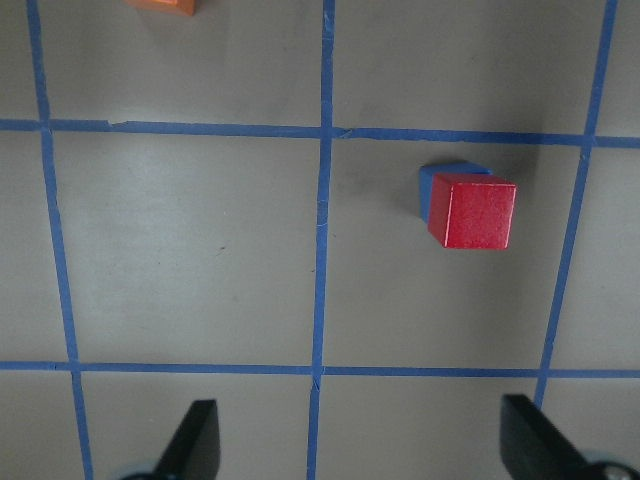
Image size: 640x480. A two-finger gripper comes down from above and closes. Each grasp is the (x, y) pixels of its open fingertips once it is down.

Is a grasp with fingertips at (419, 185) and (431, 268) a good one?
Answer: No

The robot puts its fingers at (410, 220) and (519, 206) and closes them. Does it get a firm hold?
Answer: Yes

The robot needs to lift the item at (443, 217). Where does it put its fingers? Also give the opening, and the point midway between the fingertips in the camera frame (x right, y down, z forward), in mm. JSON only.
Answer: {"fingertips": [[415, 214], [516, 195]], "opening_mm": 81, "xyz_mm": [115, -28, 370]}

